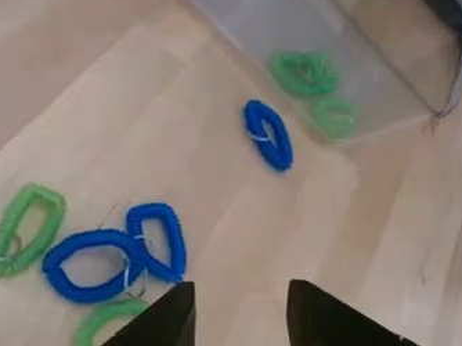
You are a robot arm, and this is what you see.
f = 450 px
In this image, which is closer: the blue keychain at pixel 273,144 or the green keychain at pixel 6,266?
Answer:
the green keychain
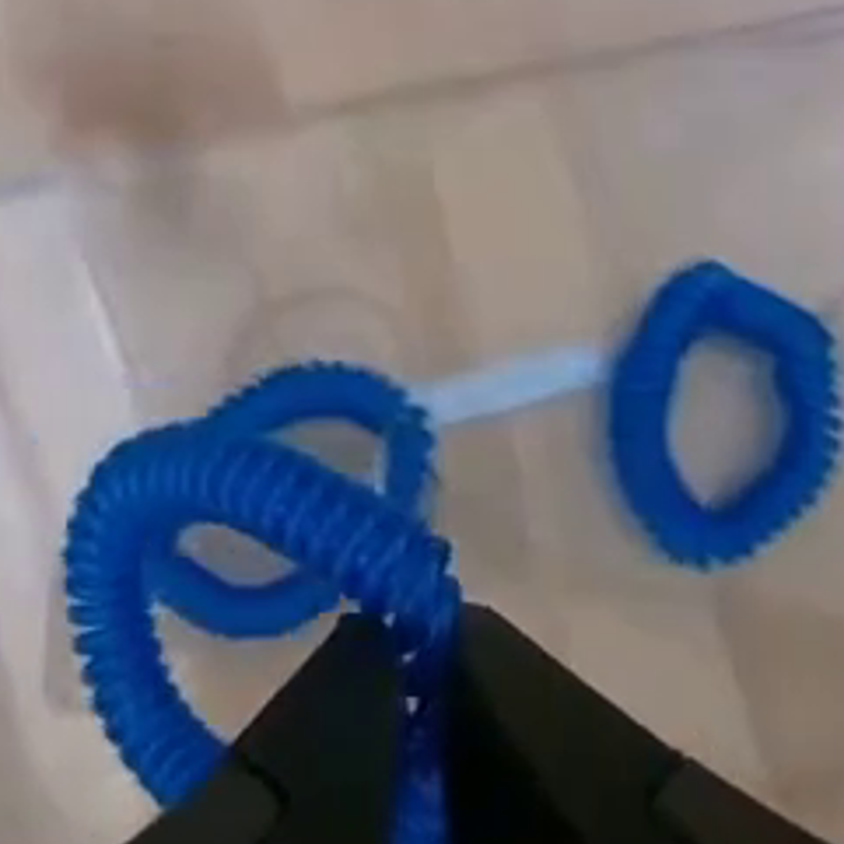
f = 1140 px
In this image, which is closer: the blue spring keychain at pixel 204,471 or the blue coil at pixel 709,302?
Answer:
the blue spring keychain
